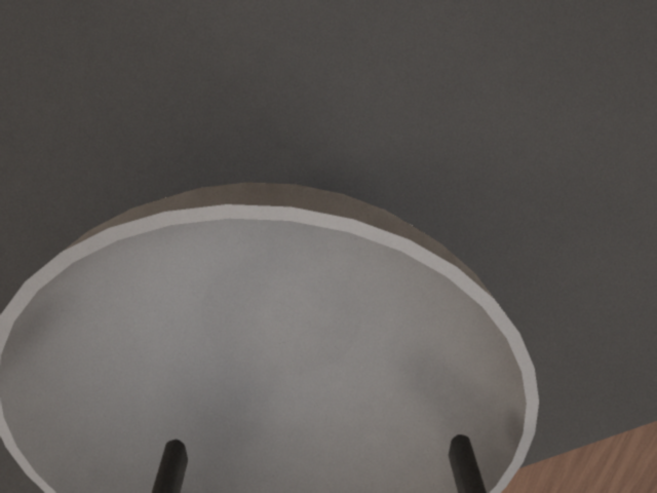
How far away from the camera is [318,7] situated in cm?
12.4

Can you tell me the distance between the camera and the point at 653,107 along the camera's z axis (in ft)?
0.450

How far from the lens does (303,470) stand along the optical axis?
0.186m

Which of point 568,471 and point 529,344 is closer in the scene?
point 529,344

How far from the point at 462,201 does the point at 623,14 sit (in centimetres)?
6.1

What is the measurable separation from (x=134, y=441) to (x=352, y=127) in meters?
0.125

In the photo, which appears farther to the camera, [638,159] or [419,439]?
[419,439]

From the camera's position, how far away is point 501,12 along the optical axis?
0.125 meters

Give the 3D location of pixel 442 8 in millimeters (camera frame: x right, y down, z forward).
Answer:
(28, -58, 124)

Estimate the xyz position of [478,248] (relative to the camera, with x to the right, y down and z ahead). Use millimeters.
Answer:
(48, 0, 162)

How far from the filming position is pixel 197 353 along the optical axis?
180 millimetres

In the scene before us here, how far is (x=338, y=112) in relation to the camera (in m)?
0.138

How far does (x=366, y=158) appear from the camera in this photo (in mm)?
145

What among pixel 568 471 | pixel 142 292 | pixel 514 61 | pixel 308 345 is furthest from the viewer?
pixel 568 471

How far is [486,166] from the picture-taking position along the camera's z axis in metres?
0.147

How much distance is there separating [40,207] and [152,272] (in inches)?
1.55

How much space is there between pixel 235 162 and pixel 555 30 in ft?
0.298

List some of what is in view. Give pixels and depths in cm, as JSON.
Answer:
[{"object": "bowl", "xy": [261, 352], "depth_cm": 18.1}]
